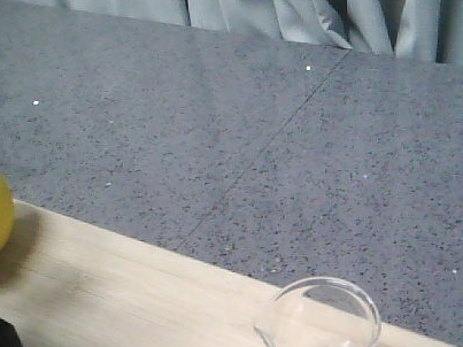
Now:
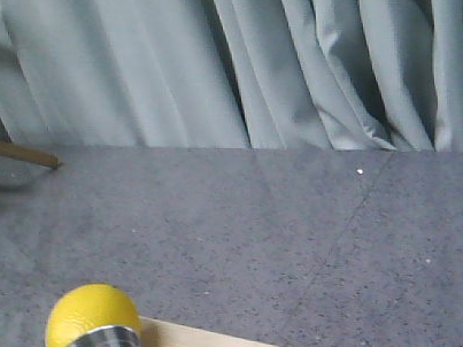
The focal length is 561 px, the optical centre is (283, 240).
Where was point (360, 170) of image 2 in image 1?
[308, 67]
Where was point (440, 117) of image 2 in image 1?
[406, 17]
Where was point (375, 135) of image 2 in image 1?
[331, 28]
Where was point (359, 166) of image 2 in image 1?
[308, 61]
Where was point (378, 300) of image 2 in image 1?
[302, 214]
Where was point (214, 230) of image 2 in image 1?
[130, 113]
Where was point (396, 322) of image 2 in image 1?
[318, 240]
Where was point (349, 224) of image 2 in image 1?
[285, 126]
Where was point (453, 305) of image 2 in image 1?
[383, 228]
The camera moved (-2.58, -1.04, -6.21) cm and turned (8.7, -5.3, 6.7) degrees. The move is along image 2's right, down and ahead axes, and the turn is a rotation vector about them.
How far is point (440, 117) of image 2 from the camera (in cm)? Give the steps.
In image 1: (406, 17)
Lens distortion: small
Corrected for the turn = (406, 17) rotated by (-8.7, 5.3, -6.7) degrees = (433, 92)
Disparity in y = 92 - 117 = -25 px
Pixels from centre = 92 - 240 = -148 px
Depth = (focal length * move down - pixels from centre * move ahead) / disparity = (561 * (-1.04) - (-148) * (-6.21)) / (-25) = (-583.44 - 919.08) / (-25) = -1502.52 / (-25) = 60.1 cm
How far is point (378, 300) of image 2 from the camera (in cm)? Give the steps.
In image 1: (302, 214)
Lens distortion: small
Corrected for the turn = (302, 214) rotated by (-8.7, 5.3, -6.7) degrees = (356, 294)
Disparity in x = 356 - 378 = -22 px
Pixels from centre = 356 - 283 = 73 px
Depth = (focal length * move right - pixels from centre * move ahead) / disparity = (561 * (-2.58) - 73 * (-6.21)) / (-22) = (-1447.38 - (-453.33)) / (-22) = -994.05 / (-22) = 45.2 cm
